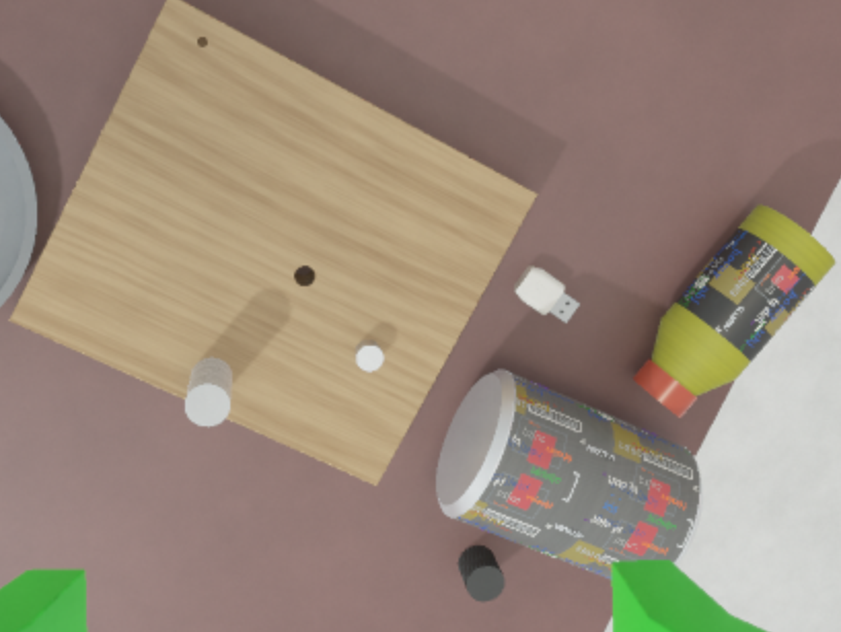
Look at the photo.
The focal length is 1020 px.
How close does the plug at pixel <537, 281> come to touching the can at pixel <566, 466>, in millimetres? 35
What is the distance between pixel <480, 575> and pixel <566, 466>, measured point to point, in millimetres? 95
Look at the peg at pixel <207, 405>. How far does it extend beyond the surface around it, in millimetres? 39
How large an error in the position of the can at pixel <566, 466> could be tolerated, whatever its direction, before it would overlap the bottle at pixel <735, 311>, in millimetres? 12
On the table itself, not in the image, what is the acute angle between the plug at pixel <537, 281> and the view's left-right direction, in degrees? 36
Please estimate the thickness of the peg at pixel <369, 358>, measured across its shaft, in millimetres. 12
